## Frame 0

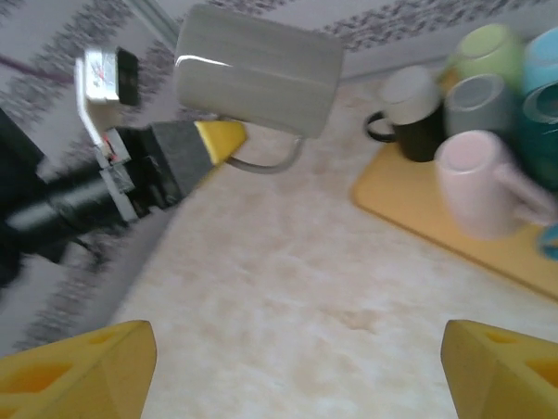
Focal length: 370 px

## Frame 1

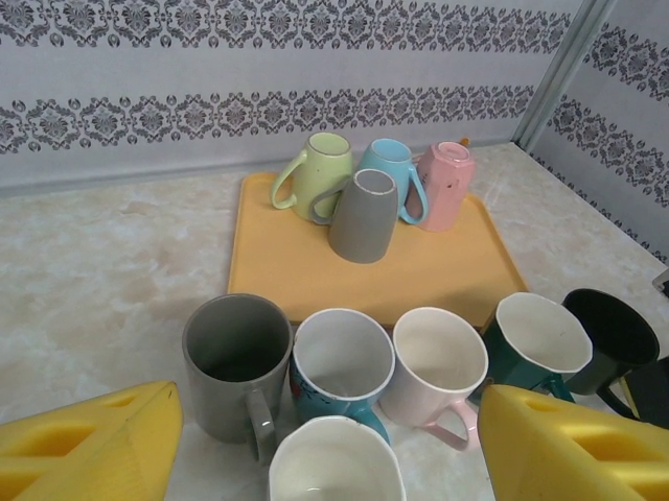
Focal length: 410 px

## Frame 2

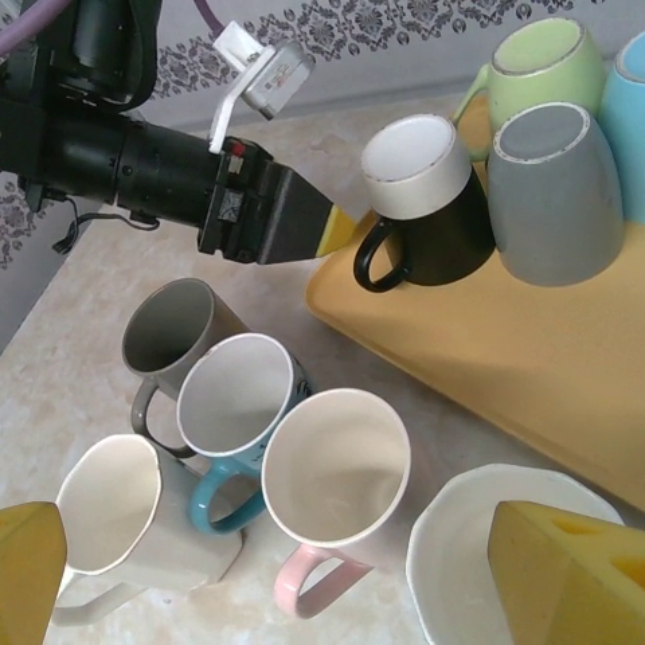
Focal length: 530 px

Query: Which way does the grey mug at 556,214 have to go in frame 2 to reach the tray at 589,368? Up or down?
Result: down
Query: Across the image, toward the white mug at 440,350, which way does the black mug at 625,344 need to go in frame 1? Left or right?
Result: left
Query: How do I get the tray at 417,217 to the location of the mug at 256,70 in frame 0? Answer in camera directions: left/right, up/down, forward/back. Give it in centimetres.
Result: left 18 centimeters, up 11 centimeters and back 20 centimeters
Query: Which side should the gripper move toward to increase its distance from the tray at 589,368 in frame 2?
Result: left
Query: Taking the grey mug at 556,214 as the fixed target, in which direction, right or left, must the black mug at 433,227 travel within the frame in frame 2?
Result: right
